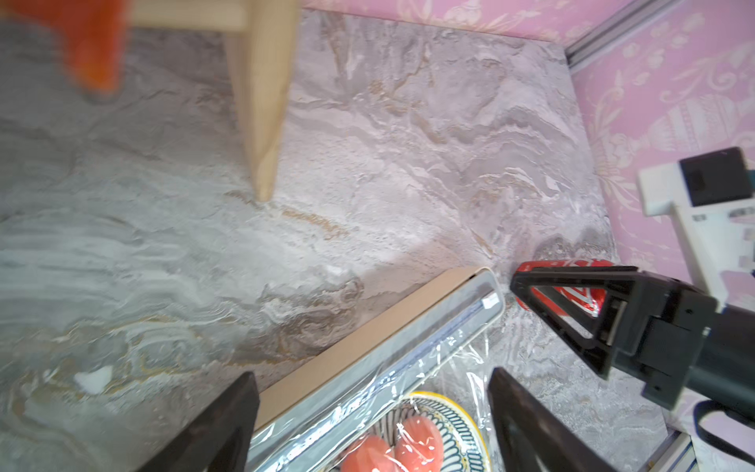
For the jaws to reach the plastic wrap near column 360, row 407, they need to travel 1.2 cm left, 12.5 cm down and 6.8 cm forward.
